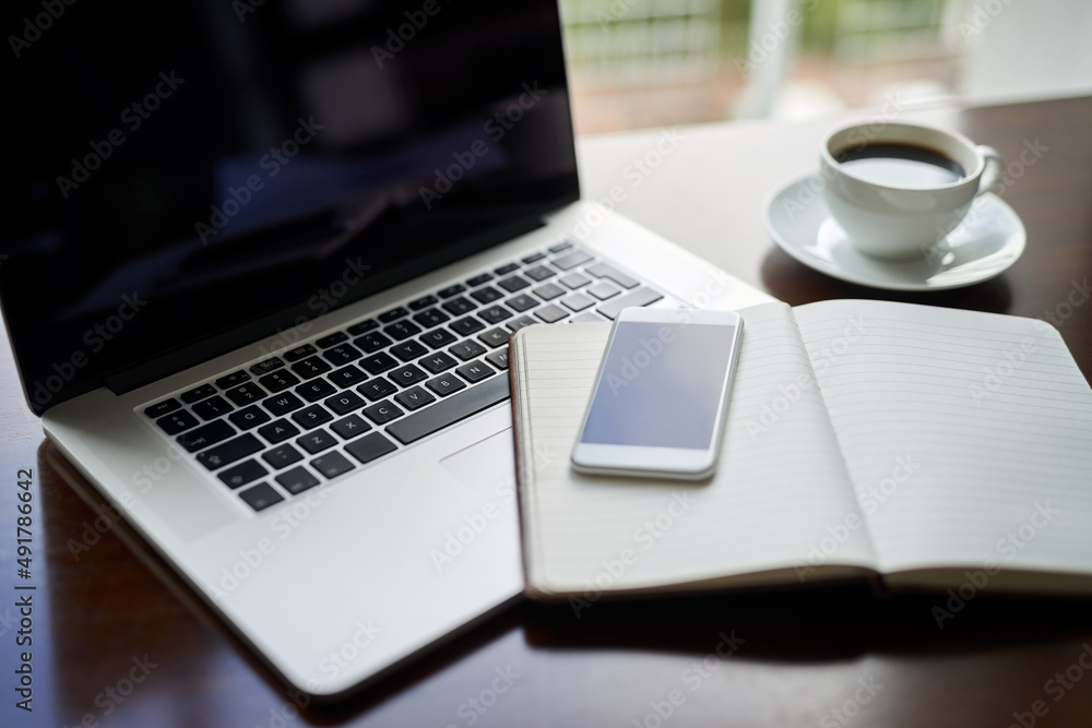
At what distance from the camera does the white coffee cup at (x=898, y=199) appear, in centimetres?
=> 78.4 cm
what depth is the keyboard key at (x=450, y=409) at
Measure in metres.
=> 0.697 m
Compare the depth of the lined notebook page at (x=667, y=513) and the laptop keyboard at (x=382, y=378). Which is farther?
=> The laptop keyboard
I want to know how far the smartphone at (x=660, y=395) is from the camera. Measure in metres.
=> 0.670 m
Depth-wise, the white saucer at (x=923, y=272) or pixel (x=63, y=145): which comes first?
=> Pixel (x=63, y=145)
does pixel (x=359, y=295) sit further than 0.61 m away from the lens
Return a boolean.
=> True
